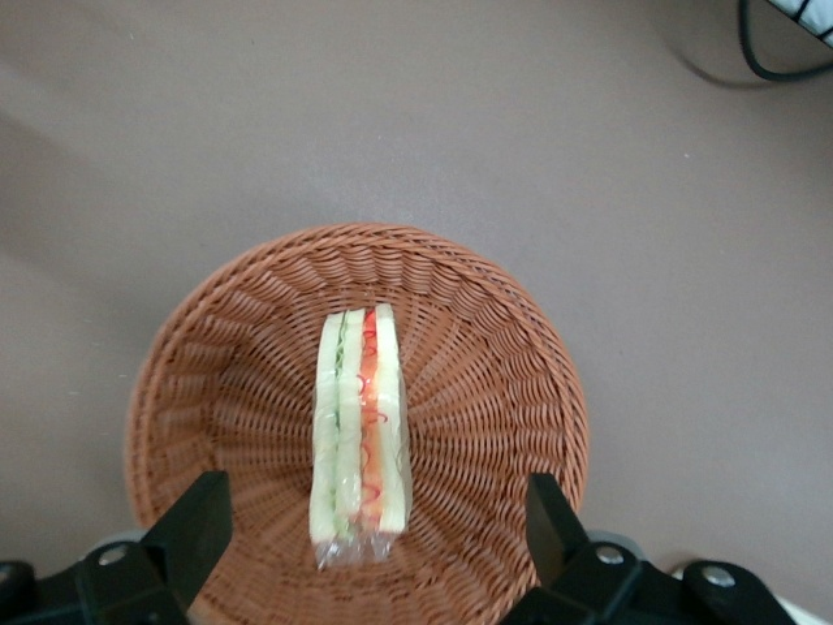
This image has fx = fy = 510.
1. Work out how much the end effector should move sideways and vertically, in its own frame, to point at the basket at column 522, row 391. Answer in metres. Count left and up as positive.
[-0.086, -0.031]
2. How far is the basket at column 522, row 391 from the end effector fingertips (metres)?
0.213
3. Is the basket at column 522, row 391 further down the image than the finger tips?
no
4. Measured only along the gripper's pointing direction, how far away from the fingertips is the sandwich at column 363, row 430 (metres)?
0.105
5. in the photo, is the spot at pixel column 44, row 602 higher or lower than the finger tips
lower
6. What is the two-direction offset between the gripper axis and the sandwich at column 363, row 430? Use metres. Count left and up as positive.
[0.017, -0.025]
